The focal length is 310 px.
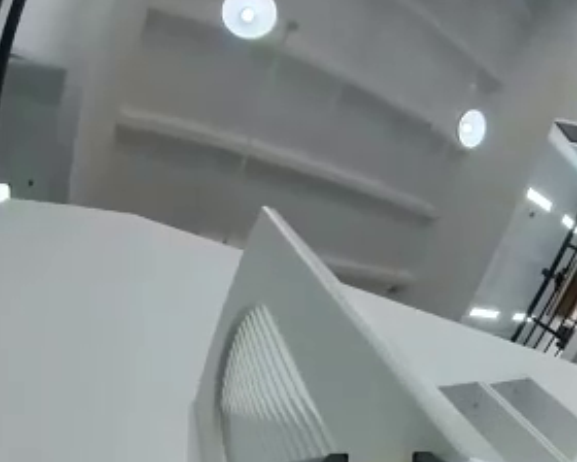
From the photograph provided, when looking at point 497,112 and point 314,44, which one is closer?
point 314,44

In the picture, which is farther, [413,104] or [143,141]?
[413,104]

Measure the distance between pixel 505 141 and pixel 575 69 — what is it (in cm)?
173.9

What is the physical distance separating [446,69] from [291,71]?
238.6cm

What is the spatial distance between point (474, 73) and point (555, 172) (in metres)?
2.300

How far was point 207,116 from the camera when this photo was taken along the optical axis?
406.8 centimetres

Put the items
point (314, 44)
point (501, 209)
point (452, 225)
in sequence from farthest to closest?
point (452, 225)
point (501, 209)
point (314, 44)

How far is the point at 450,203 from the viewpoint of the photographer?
200.62 inches

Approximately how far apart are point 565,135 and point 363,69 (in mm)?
3679

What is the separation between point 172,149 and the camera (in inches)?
160.78

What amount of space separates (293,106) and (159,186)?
1988 mm

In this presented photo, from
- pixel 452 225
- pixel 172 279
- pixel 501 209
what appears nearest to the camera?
pixel 172 279

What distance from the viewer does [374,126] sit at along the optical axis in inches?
177.03

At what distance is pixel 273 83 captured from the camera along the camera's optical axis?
160.60 inches

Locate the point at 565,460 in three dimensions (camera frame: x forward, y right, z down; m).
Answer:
(0.358, 0.562, 0.463)

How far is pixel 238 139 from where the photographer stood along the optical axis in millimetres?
4194

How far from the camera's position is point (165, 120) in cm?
396.3

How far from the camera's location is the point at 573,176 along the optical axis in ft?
14.757

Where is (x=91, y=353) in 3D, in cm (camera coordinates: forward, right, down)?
(74.0, -52.3, 28.3)

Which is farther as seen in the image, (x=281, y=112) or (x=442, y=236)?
(x=442, y=236)

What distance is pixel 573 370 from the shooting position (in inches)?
56.46

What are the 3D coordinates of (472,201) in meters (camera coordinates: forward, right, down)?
(4.794, 3.090, -0.645)

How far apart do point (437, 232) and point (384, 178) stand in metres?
1.516
